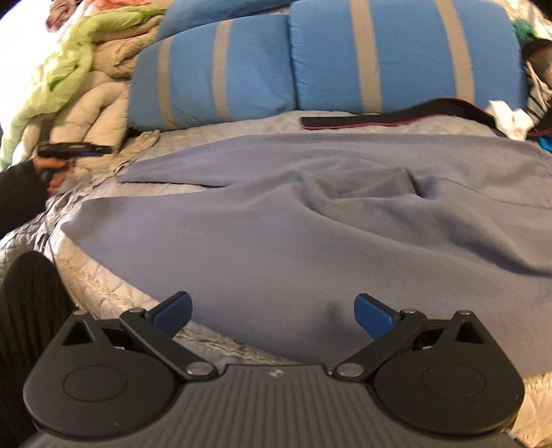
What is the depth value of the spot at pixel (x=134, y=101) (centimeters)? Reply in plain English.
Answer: The spot at pixel (x=134, y=101) appears at a camera distance of 68.8cm.
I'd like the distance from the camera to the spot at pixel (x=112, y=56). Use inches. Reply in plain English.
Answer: The camera sees the spot at pixel (x=112, y=56) at a depth of 23.9in.
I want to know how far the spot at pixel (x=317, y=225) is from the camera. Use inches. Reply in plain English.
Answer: The estimated depth of the spot at pixel (x=317, y=225) from the camera is 9.0in.
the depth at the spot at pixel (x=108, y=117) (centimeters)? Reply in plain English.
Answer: Relative to the camera, the spot at pixel (x=108, y=117) sits at a depth of 64.9cm.
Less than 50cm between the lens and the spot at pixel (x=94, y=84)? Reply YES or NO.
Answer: NO
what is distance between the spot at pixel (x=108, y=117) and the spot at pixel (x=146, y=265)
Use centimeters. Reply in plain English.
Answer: A straight line from the spot at pixel (x=108, y=117) to the spot at pixel (x=146, y=265) would be 69.4cm long.
